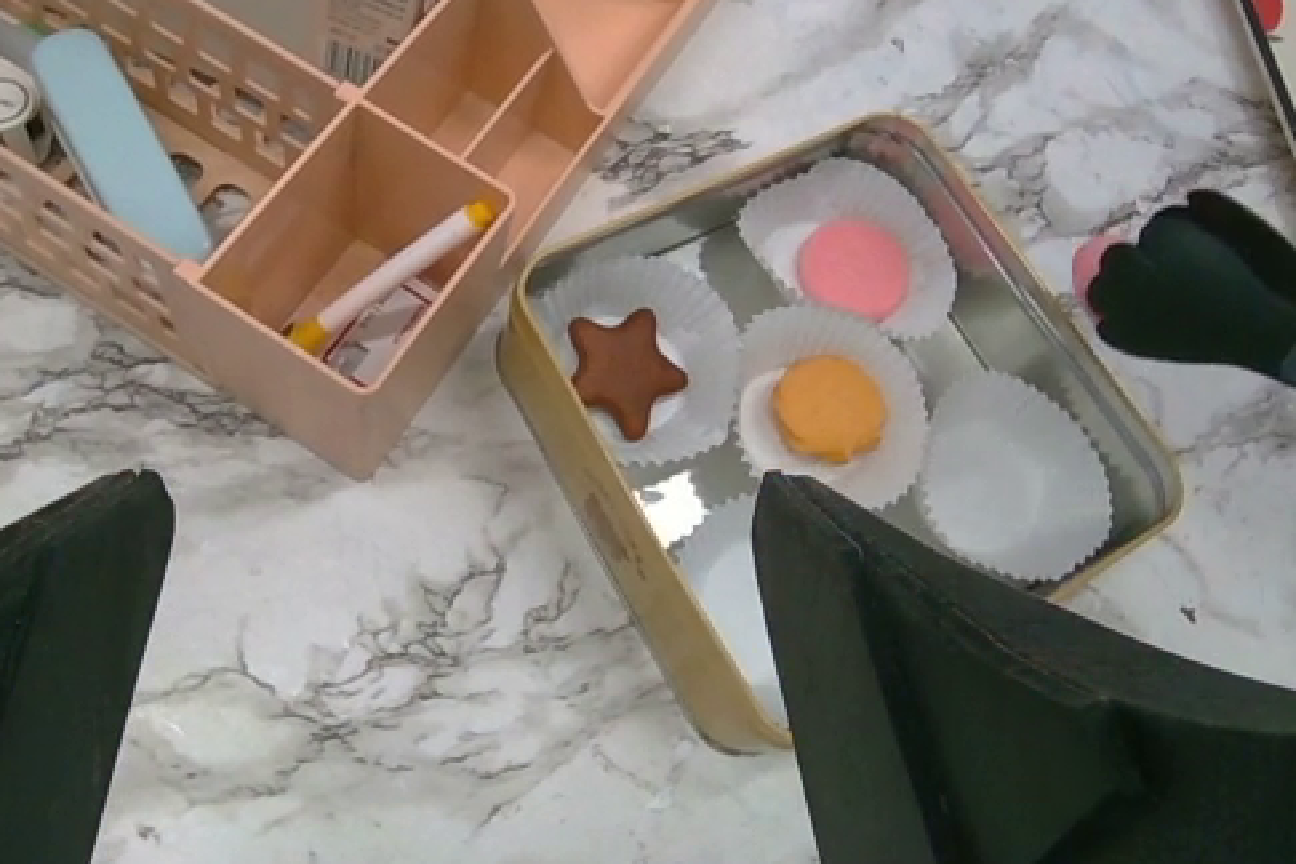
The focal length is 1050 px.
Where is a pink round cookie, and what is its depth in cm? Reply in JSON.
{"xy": [854, 268], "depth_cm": 42.5}
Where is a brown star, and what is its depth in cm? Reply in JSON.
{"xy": [622, 374], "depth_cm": 39.0}
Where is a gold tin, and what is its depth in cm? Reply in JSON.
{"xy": [1009, 326], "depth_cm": 39.7}
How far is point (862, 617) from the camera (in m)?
0.105
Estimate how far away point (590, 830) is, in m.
0.342
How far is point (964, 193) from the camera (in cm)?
39.6
